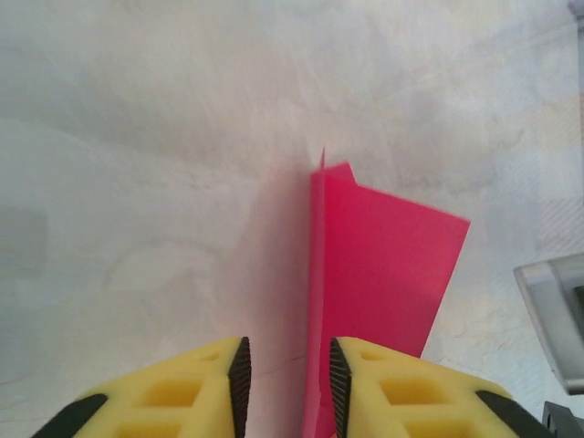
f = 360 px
Camera distance of the point at (344, 411)? Roughly is fine.
Answer:
8 centimeters
Camera distance of the point at (292, 45)? Roughly is fine.
Answer:
17 centimeters
Camera distance of the point at (207, 158)? Roughly is fine.
Answer:
14 centimeters
Camera distance of the point at (226, 235)? Roughly is fine.
Answer:
15 centimeters
